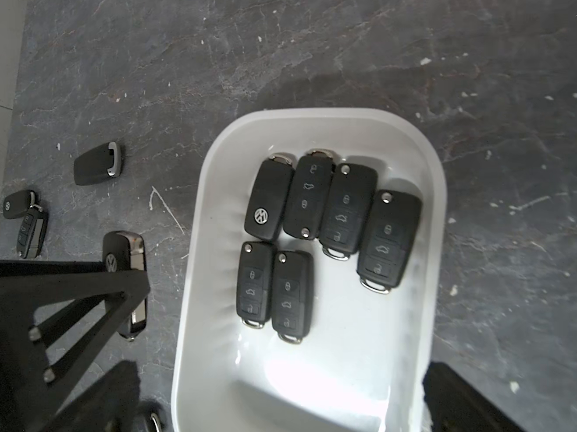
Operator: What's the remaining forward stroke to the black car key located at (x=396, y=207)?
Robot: 121 millimeters
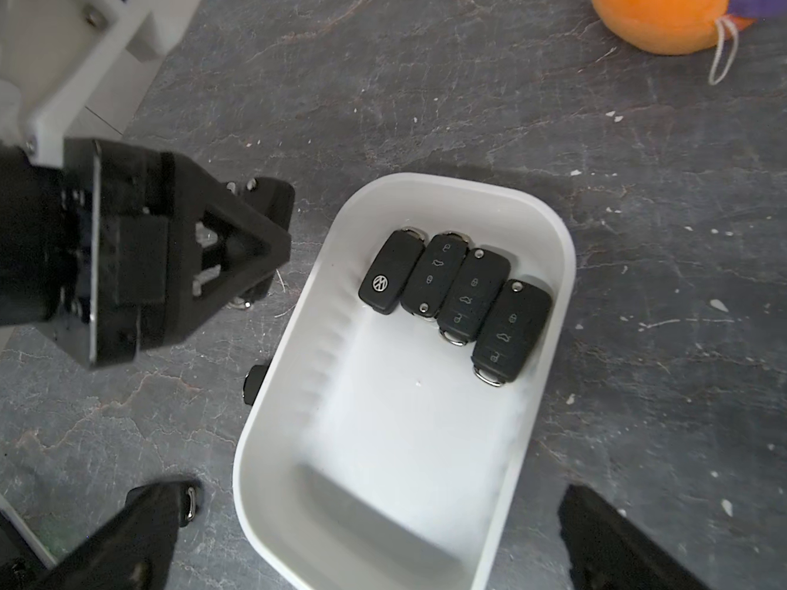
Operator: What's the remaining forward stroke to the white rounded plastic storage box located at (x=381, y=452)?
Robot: 138 millimeters
